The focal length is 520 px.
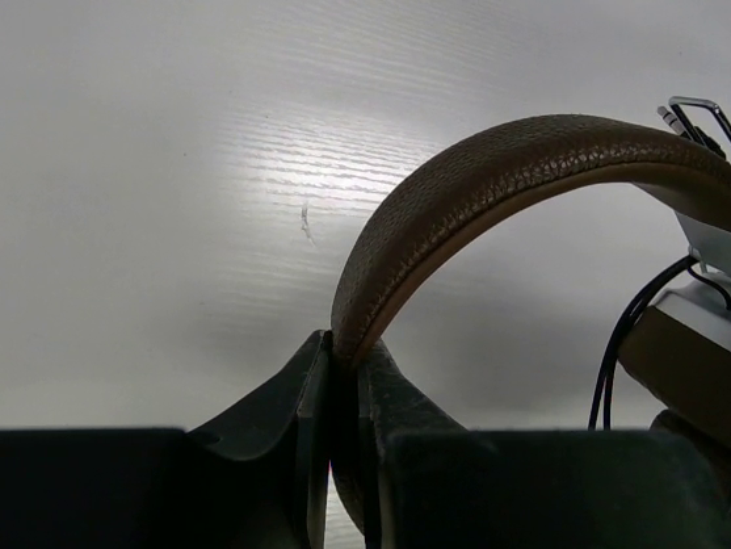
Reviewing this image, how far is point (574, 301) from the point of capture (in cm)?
28.4

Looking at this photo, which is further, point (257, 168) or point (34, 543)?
point (257, 168)

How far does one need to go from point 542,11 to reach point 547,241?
13.2 centimetres

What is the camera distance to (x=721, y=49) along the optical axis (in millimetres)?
339

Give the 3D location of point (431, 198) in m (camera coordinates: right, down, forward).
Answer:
(0.015, -0.017, 0.114)

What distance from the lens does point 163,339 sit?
0.699ft

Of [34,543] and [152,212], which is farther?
[152,212]

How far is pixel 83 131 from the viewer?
0.209 meters

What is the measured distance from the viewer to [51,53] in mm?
207

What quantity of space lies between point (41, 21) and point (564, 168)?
0.702ft

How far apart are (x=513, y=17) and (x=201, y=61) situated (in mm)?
172

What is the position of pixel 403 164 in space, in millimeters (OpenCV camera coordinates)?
(19, -54, 256)

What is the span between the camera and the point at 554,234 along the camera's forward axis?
28.3 centimetres

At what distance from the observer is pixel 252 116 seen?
0.763 feet

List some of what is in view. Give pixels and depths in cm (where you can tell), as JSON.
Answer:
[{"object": "silver cup", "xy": [730, 246], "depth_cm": 14.7}, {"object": "brown band", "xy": [507, 172]}, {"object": "thin black cable", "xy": [614, 344]}]

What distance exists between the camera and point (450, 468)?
32mm

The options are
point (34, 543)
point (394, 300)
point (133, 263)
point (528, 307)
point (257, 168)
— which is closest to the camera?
point (34, 543)
